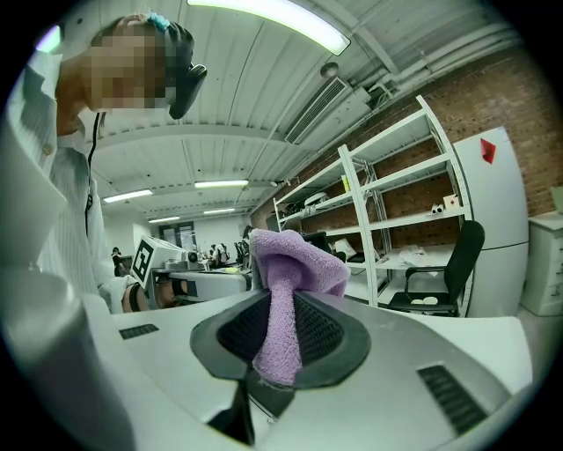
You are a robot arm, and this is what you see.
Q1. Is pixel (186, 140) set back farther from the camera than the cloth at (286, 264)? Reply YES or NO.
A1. YES.

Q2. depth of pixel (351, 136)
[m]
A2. 1.89 m.

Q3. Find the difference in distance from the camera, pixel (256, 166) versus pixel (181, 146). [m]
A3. 1.43 m.

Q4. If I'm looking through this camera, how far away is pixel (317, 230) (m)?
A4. 2.95 m.

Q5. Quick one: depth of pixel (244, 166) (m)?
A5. 3.07 m.

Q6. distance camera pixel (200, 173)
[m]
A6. 2.82 m.

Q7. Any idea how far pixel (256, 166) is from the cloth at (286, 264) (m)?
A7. 3.56 m.

